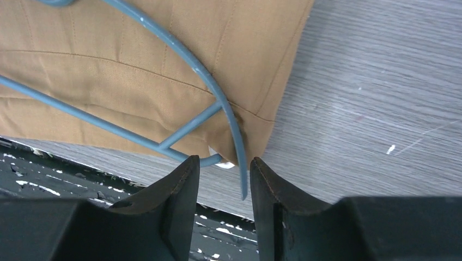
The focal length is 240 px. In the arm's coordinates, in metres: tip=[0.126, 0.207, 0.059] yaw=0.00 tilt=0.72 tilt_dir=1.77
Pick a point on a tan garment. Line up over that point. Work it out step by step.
Tan garment: pixel (79, 51)
Spot straight below the gripper: (229, 152)
Offset right in the image ≈ -0.121 m
Offset up in the image ≈ 0.075 m
Image right, in the arm's axes = (cos(yaw), sin(yaw)) = (cos(0.00), sin(0.00)) = (1.000, 0.000)
Image up, in the arm's axes = (-sin(yaw), cos(yaw)) = (0.000, 1.000)
Move = offset right × image right + offset up × image up = -0.121 × (1.000, 0.000) + 0.075 × (0.000, 1.000) = (-0.121, 0.075) m
Target = tip + move = (0.126, 0.207) + (-0.121, 0.075) = (0.005, 0.282) m
Length of the move = √((-0.121)² + 0.075²) = 0.142 m
Lined up before moving (within 0.02 m)? 0.142 ≥ 0.02, so no
